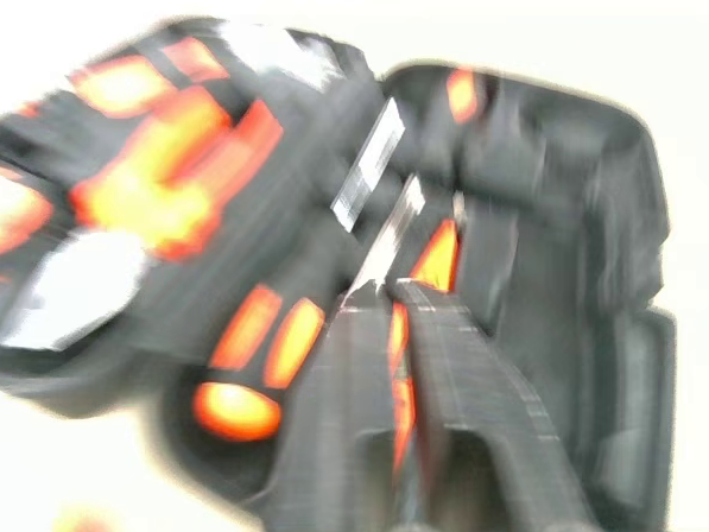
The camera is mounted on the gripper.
Compare the depth of the spot at (405, 69) and the spot at (165, 531); which is closer to the camera? In this photo, of the spot at (405, 69) and the spot at (165, 531), the one closer to the camera is the spot at (165, 531).
Compare the depth of the spot at (154, 344) and the spot at (299, 43); which is closer to the camera? In this photo, of the spot at (154, 344) and the spot at (299, 43), the one closer to the camera is the spot at (154, 344).
Compare the depth of the spot at (149, 327) and the spot at (624, 222); which is closer to the camera? In this photo, of the spot at (149, 327) and the spot at (624, 222), the one closer to the camera is the spot at (149, 327).
Give me the range from the camera to the spot at (70, 348). The z-distance from the camera to the spot at (70, 348) is 163 mm.
How much distance lies between the spot at (149, 327) and the spot at (70, 348), point to point? From the spot at (149, 327) to the spot at (70, 348) it is 28 mm.
What is the distance between the spot at (299, 43) and the spot at (405, 69), measured point to point? The estimated distance from the spot at (405, 69) to the spot at (299, 43) is 62 mm.
If you measured straight from the spot at (154, 344) to the spot at (624, 222) with a ruler, what would you get? The real-world distance between the spot at (154, 344) and the spot at (624, 222) is approximately 204 mm.
